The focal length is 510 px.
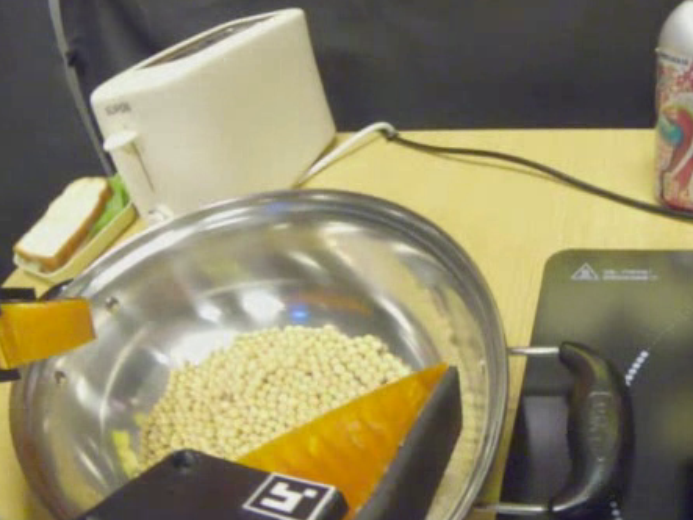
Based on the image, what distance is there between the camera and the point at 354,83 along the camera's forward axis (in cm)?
62.8

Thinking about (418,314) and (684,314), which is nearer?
(684,314)

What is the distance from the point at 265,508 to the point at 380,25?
60.2 cm

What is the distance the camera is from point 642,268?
0.702ft

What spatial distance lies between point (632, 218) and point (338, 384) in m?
0.241

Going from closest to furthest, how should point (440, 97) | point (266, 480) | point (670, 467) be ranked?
point (266, 480)
point (670, 467)
point (440, 97)

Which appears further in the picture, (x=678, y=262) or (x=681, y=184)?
(x=681, y=184)

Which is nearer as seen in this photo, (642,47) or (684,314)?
(684,314)

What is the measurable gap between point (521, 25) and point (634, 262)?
1.344ft

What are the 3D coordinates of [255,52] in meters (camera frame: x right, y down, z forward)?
(-0.097, -0.196, 0.414)

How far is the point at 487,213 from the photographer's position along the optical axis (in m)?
0.372

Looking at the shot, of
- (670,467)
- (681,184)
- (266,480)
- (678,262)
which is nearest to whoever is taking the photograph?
(266,480)

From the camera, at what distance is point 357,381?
258 mm

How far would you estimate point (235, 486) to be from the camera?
0.310ft

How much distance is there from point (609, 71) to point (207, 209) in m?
0.467

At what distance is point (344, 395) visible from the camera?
0.254 m

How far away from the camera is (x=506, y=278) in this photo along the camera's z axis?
311 mm

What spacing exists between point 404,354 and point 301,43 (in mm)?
372

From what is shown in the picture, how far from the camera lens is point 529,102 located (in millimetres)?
547

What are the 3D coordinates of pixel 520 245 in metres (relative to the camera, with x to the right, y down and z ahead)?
(0.119, -0.011, 0.331)

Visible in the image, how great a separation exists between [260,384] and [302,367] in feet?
0.096

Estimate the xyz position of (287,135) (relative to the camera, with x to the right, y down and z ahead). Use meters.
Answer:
(-0.064, -0.131, 0.483)

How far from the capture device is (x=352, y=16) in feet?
1.851
